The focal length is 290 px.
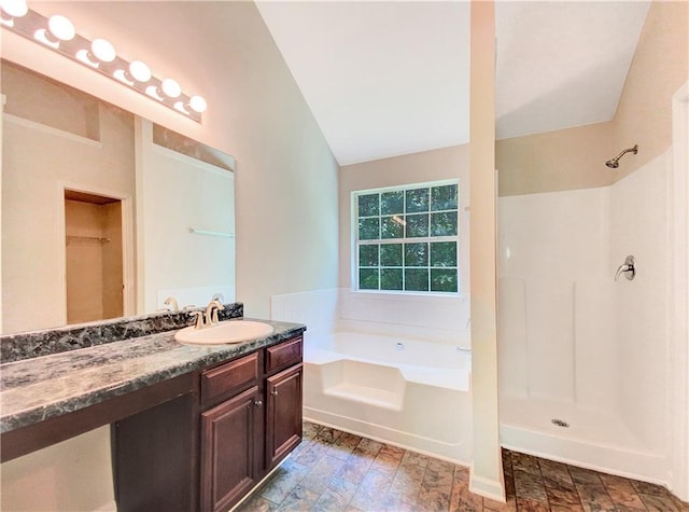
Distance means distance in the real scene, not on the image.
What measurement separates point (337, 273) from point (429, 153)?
172 centimetres

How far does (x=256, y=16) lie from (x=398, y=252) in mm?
2556

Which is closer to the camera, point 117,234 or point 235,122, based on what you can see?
point 117,234

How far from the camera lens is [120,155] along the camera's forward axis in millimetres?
1480

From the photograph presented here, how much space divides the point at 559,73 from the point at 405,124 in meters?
1.26

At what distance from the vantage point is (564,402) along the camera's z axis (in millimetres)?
2316

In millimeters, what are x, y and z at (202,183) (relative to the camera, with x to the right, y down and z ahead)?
(-931, -474, 1932)

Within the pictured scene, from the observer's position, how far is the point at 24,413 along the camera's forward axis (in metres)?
0.77

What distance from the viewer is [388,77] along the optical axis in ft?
8.43

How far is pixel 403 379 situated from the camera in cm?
205

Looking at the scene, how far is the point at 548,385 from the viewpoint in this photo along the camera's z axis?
7.88 ft

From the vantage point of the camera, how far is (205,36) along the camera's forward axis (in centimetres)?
195

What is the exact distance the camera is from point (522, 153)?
8.15 feet

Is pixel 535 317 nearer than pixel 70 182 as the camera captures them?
No

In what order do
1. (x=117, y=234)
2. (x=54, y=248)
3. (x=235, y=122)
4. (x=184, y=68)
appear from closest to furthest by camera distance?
1. (x=54, y=248)
2. (x=117, y=234)
3. (x=184, y=68)
4. (x=235, y=122)

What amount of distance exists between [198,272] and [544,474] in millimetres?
2424

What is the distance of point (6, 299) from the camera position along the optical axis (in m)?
1.10

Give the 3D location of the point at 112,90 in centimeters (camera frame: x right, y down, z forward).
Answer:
(-117, -84, 148)

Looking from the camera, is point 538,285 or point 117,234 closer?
point 117,234

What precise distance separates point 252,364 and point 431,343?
6.83 ft

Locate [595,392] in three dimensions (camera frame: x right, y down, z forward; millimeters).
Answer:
(1923, 1046, 2248)

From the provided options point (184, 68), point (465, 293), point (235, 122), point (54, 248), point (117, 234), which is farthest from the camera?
point (465, 293)

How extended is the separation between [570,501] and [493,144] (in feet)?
6.26
